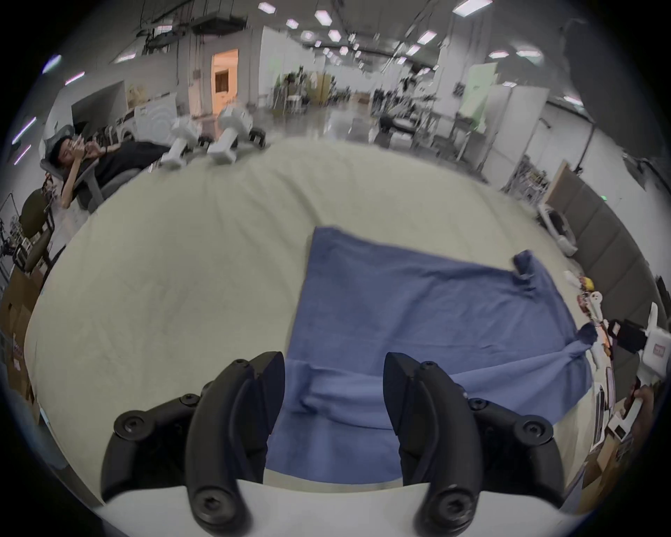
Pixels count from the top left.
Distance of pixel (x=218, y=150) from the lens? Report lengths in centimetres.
Roughly 45.0 cm.

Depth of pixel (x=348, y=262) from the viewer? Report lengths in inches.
The depth is 10.9 in.

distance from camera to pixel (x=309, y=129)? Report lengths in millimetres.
It's 2982 mm away.

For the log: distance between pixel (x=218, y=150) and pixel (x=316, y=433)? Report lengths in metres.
They're about 0.674 m apart.

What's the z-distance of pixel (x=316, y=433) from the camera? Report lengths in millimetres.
The depth is 142 mm.

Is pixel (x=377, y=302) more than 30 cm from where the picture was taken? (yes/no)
no

